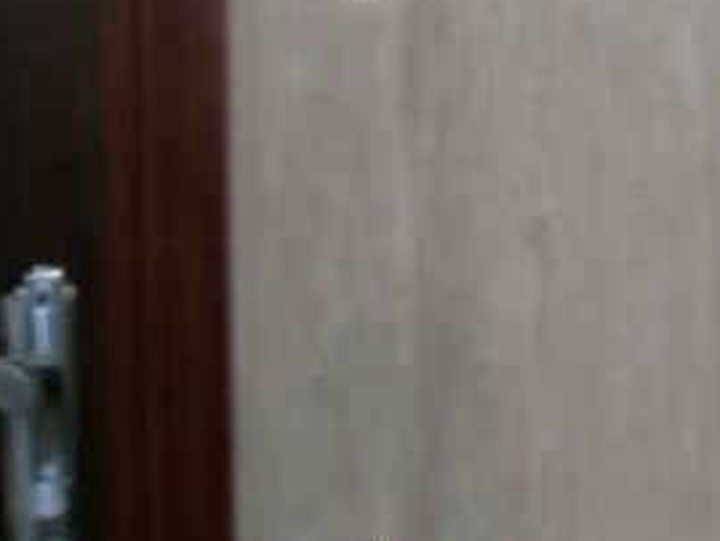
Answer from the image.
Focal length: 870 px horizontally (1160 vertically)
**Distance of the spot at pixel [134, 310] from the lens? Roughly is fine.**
By my estimate, the spot at pixel [134, 310] is 421 millimetres from the camera.

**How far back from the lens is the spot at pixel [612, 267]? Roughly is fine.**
Along the camera's viewing axis, the spot at pixel [612, 267] is 432 millimetres out.

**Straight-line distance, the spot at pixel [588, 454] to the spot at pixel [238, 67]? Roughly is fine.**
The vector from the spot at pixel [588, 454] to the spot at pixel [238, 67] has a length of 224 millimetres.

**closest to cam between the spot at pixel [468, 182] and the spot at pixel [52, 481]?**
Looking at the spot at pixel [468, 182] and the spot at pixel [52, 481], the camera sits closer to the spot at pixel [468, 182].

